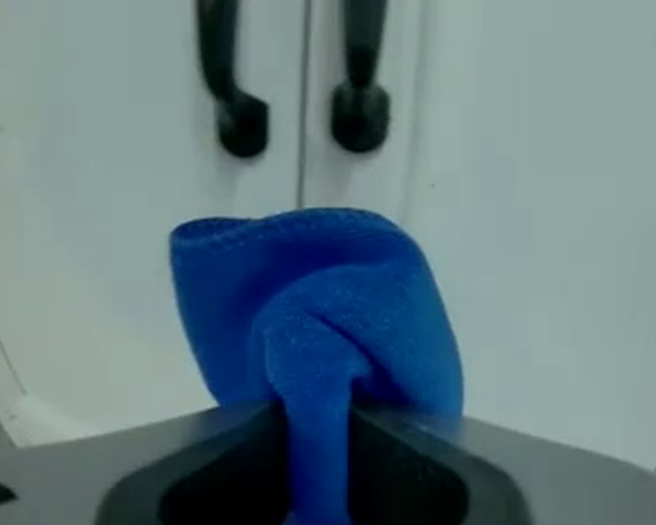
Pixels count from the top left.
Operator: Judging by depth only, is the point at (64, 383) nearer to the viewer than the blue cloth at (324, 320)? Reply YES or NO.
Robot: NO.
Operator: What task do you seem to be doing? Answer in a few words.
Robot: Wiping a cabinet with a cloth
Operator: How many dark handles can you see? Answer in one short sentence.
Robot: There are two dark handles in view.
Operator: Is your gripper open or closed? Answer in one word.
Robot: Closed
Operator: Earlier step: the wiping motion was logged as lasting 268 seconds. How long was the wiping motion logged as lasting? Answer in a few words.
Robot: 268 seconds
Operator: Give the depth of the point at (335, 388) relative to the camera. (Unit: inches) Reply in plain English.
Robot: The depth at the point at (335, 388) is 3.8 inches.
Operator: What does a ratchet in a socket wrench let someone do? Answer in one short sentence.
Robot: It lets them keep turning a fastener one way without taking the wrench off between strokes.
